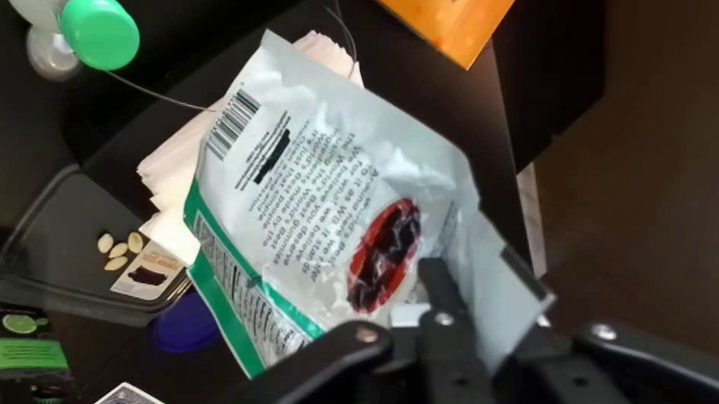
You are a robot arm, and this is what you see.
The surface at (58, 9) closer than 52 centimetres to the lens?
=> yes
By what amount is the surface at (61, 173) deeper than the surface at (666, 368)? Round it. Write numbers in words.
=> thirty-one centimetres
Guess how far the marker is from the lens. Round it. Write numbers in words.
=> not visible
